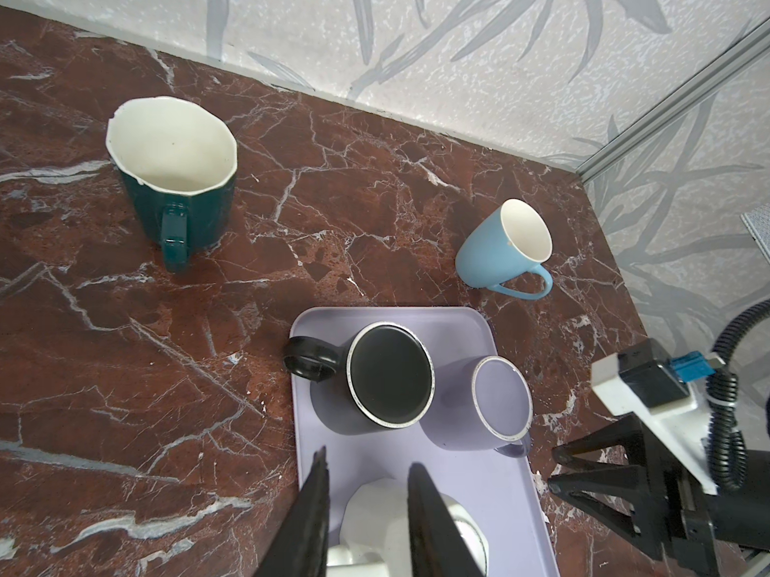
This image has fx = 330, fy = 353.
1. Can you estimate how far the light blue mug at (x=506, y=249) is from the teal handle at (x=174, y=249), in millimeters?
approx 341 mm
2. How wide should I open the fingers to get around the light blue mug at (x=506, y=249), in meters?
I'd estimate 0.100 m.
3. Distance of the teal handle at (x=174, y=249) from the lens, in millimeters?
Roughly 235 mm from the viewpoint.
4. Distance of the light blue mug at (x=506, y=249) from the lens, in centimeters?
The camera is 39.4 cm from the light blue mug at (x=506, y=249).
